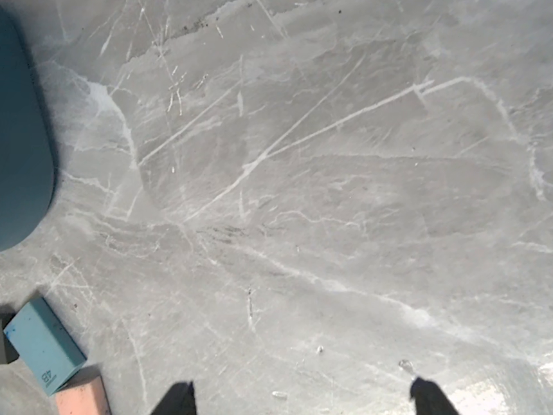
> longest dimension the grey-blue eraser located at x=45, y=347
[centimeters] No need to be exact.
4 cm
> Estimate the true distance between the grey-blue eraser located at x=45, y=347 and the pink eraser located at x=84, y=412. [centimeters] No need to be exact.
4 cm
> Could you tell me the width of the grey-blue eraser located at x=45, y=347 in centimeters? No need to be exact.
3 cm
